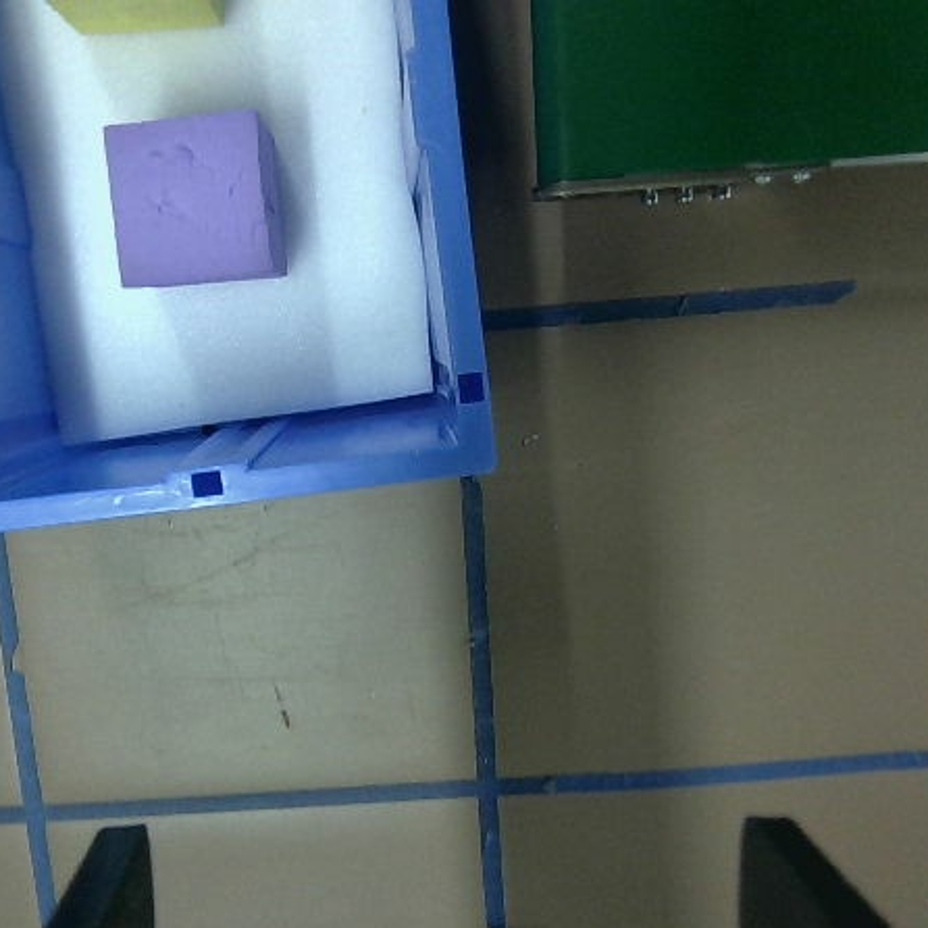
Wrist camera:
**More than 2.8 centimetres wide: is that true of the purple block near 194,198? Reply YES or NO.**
YES

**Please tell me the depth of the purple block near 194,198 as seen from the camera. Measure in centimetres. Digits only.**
37.5

